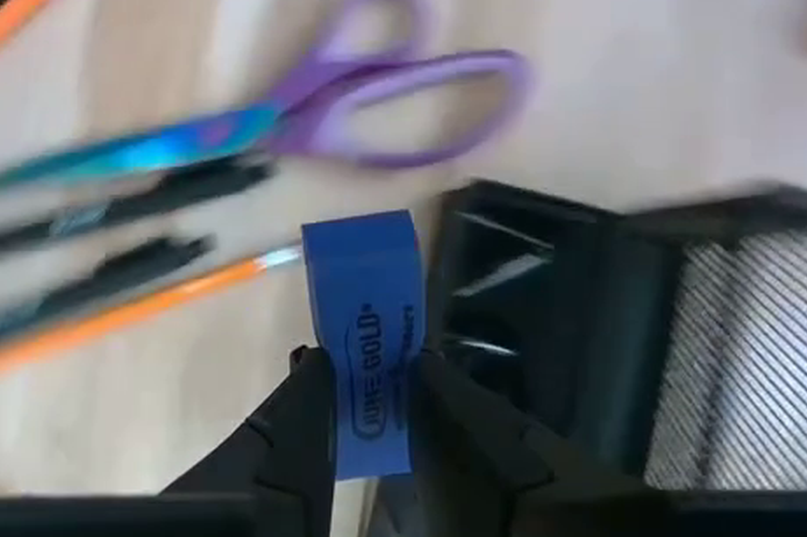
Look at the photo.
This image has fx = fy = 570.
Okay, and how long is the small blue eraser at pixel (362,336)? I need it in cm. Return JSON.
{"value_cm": 4.9}
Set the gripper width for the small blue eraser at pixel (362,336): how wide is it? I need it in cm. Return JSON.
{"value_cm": 1.7}
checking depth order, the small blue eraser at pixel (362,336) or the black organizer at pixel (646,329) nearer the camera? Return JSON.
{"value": "small blue eraser"}
